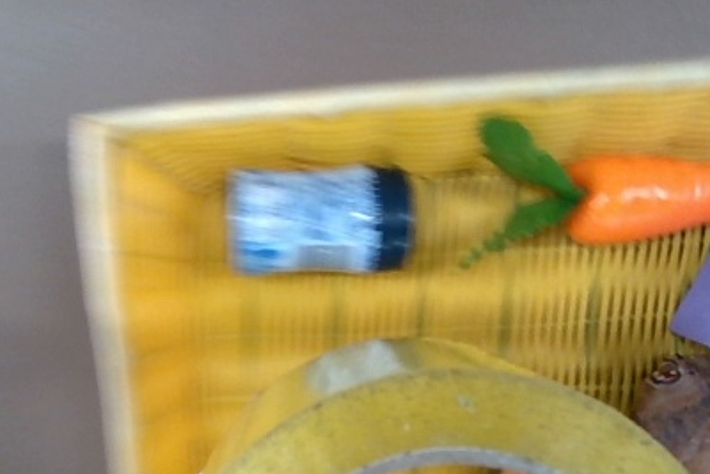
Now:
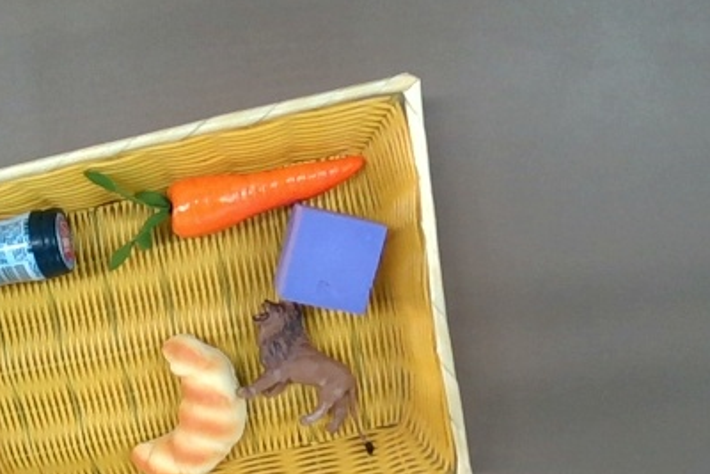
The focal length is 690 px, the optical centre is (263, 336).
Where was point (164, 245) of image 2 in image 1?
[521, 250]
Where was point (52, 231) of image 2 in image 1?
[406, 203]
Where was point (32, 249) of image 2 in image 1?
[382, 225]
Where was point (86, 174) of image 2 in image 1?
[484, 125]
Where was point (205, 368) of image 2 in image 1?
hidden
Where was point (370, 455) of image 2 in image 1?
out of view
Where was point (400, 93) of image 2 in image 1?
out of view
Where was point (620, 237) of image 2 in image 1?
out of view
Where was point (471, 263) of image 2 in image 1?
out of view
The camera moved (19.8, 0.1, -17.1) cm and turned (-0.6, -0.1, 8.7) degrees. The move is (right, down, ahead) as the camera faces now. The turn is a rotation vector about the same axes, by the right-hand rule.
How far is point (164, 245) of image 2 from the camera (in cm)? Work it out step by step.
In image 1: (521, 250)
Lens distortion: small
Without the rotation = (521, 250) rotated by (0.6, 0.1, -8.7) degrees = (506, 204)
Shift in x = 506 - 164 = 342 px
Pixels from centre = 506 - 263 = 243 px
Depth = (focal length * move right - pixels from centre * move ahead) / shift = (690 * 19.8 - 243 * (-17.1)) / 342 = (13662 - (-4155.3)) / 342 = 17817.3 / 342 = 52.1 cm
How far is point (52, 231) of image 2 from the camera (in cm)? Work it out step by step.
In image 1: (406, 203)
Lens distortion: small
Without the rotation = (406, 203) rotated by (0.6, 0.1, -8.7) degrees = (385, 175)
Shift in x = 385 - 52 = 333 px
Pixels from centre = 385 - 263 = 122 px
Depth = (focal length * move right - pixels from centre * move ahead) / shift = (690 * 19.8 - 122 * (-17.1)) / 333 = (13662 - (-2086.2)) / 333 = 15748.2 / 333 = 47.3 cm
